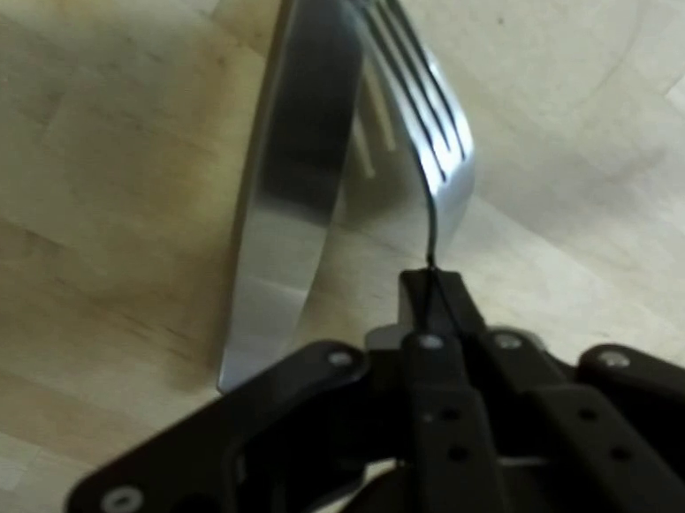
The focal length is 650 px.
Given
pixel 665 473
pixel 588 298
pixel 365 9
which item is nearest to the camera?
pixel 665 473

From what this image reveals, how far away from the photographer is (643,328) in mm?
209

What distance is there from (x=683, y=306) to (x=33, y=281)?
19.2 cm

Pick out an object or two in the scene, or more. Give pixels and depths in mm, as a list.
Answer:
- silver fork (439, 119): 153 mm
- flat knife-like utensil (296, 154): 158 mm

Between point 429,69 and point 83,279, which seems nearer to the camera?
point 429,69

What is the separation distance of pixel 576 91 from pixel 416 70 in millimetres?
44

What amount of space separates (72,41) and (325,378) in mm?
93

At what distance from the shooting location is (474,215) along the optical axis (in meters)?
0.179

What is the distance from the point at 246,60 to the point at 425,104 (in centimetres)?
4.3

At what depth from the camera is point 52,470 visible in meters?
0.206

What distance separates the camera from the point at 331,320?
19.1cm

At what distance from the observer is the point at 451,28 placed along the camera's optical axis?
15.1cm

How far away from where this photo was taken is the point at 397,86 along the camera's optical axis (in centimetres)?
14.8

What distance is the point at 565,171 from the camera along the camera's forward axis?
175mm

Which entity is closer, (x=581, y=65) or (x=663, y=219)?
(x=581, y=65)

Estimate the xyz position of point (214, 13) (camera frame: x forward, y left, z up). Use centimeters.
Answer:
(14.1, 2.8, 5.4)

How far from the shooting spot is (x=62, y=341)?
0.181m

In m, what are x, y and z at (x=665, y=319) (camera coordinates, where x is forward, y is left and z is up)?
(0.208, -0.101, -0.020)
